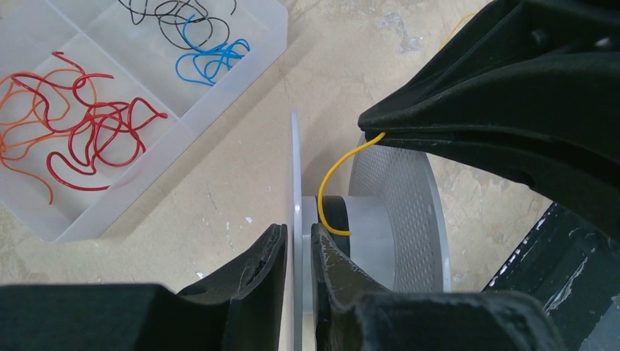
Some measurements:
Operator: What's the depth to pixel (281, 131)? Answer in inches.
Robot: 13.3in
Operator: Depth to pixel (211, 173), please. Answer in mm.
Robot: 323mm
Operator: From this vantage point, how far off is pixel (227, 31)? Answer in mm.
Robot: 339mm
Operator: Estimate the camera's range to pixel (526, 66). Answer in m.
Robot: 0.073m
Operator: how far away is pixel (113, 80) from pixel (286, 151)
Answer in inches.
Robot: 7.5in
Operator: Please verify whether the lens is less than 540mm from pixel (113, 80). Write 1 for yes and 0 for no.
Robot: 1
